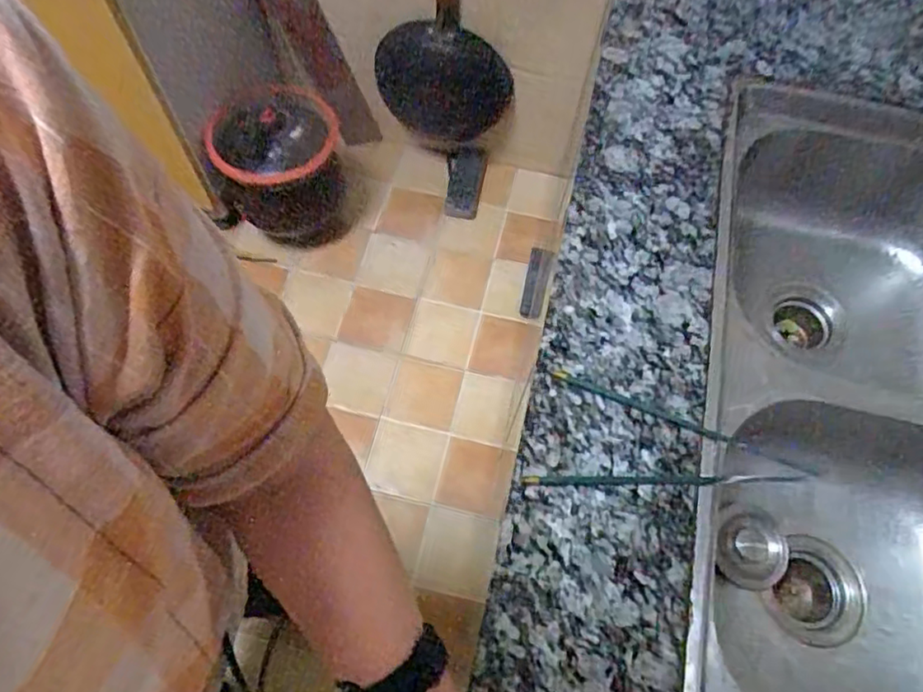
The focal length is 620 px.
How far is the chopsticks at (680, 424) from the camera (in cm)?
55.0
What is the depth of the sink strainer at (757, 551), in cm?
67.9
